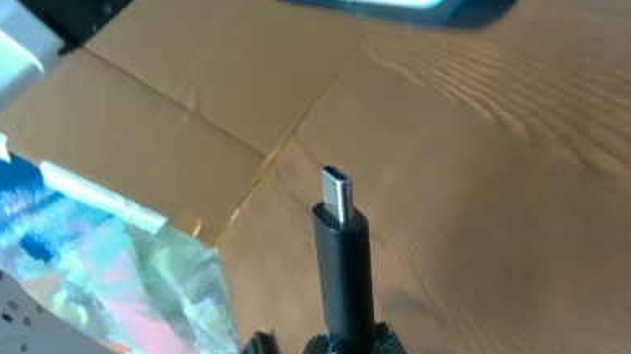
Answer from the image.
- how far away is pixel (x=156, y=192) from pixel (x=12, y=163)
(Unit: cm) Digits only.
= 24.3
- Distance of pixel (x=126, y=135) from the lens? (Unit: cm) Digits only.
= 93.0
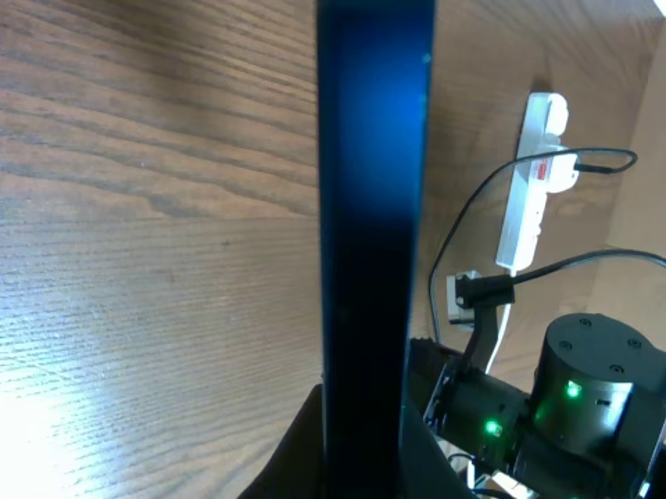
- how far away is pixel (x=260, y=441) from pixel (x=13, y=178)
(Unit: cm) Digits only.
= 24.6
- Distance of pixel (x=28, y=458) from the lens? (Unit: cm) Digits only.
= 24.1
